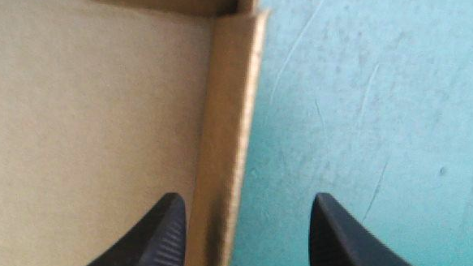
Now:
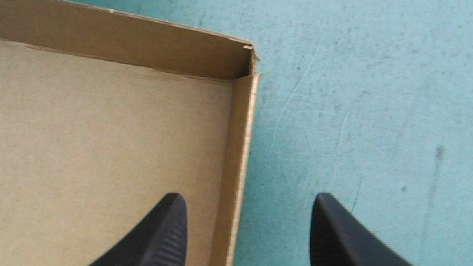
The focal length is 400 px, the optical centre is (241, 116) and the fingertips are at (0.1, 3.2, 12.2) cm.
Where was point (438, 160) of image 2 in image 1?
out of view
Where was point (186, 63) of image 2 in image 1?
out of view
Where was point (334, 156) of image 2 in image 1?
[353, 129]
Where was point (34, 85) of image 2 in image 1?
out of view
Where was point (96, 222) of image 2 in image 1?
[23, 225]
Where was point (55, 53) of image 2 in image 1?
out of view
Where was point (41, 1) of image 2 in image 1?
out of view
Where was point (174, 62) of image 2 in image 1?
out of view
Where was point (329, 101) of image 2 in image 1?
[352, 49]
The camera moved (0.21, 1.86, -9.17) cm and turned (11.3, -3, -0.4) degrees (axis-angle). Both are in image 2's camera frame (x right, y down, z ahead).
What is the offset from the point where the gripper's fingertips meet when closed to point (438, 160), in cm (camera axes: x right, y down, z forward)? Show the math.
Same point in image 1: out of view, so can't triangulate
Depth by eye: about 29.7 cm
Right of the camera = (x - centre x) * depth / focal length = (438 - 241) * 29.7 / 400 = 14.6 cm
Down from the camera = (y - centre y) * depth / focal length = (160 - 116) * 29.7 / 400 = 3.3 cm
From the fingertips = (right, down, depth) - fingertips = (14.6, 3.3, 29.7) - (0.1, 3.2, 12.2) = (14.5, 0.1, 17.5) cm
If I closed now, would that point be between the fingertips? no
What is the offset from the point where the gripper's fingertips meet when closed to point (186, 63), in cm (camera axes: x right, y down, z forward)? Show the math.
Same point in image 1: out of view, so can't triangulate
Depth by eye: about 27.2 cm
Right of the camera = (x - centre x) * depth / focal length = (186 - 241) * 27.2 / 400 = -3.7 cm
Down from the camera = (y - centre y) * depth / focal length = (63 - 116) * 27.2 / 400 = -3.6 cm
From the fingertips = (right, down, depth) - fingertips = (-3.7, -3.6, 27.2) - (0.1, 3.2, 12.2) = (-3.8, -6.8, 15.0) cm
If I closed now, would that point be between the fingertips? no
